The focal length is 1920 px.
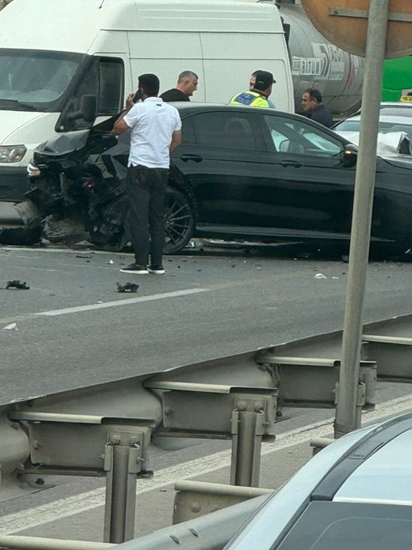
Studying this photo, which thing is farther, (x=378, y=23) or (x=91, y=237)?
(x=91, y=237)

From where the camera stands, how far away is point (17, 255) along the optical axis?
2040 cm

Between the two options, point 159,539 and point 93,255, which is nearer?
point 159,539

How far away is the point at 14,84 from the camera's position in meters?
23.9

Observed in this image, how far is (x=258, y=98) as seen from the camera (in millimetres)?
22000

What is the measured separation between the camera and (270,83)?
22.1m

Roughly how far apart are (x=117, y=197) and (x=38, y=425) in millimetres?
14606

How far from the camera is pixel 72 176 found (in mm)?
20664

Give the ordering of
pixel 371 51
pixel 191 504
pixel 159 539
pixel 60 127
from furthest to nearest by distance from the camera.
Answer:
pixel 60 127 → pixel 371 51 → pixel 191 504 → pixel 159 539

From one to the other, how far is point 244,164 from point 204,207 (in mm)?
633

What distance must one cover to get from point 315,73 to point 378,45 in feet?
76.0

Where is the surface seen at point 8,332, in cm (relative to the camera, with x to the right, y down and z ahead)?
(-148, 43, 1436)

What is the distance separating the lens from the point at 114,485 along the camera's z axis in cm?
601

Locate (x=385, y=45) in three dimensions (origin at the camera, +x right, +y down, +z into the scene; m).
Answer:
(0.80, -1.02, 8.59)

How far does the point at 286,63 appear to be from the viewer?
2691cm

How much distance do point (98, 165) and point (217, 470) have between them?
37.5ft

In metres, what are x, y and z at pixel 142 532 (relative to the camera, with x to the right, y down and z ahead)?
(-0.25, 1.02, 7.60)

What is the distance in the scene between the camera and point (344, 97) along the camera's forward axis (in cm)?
3416

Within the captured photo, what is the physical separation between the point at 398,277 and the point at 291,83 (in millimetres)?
7686

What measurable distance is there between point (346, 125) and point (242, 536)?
22.9 metres

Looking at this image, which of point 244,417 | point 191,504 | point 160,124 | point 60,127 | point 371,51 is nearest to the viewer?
point 191,504

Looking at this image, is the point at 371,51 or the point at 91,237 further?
the point at 91,237

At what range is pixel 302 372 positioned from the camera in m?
8.06
